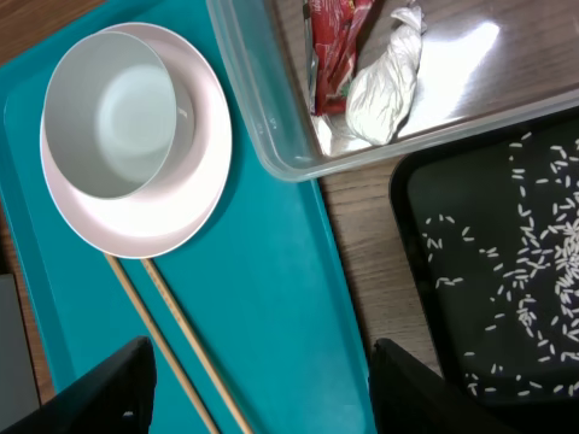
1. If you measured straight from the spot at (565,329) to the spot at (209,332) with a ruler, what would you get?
9.8in
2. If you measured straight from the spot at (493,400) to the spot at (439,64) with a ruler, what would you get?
8.8in
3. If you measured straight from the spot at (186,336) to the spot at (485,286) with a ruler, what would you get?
9.1in
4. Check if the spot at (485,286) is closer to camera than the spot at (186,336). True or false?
true
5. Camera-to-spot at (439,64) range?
10.1in
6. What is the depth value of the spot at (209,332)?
12.7in
